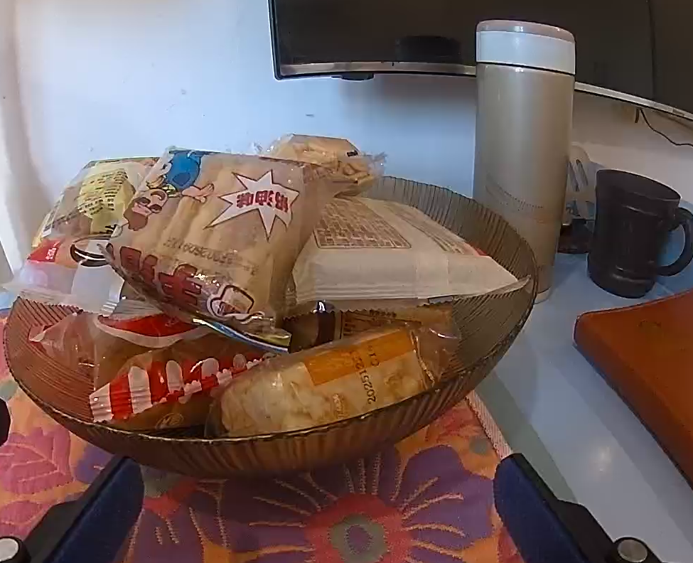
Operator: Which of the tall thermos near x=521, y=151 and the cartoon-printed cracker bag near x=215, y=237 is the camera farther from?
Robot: It's the tall thermos.
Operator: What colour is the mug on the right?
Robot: Black
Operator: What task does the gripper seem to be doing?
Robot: Probably reaching for the bowl or a snack in it
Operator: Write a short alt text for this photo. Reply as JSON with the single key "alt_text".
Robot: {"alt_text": "A ribbed glass bowl full of packaged snacks on a floral cloth, with a tall flask and a mug behind it and gripper fingers at the bottom edge."}
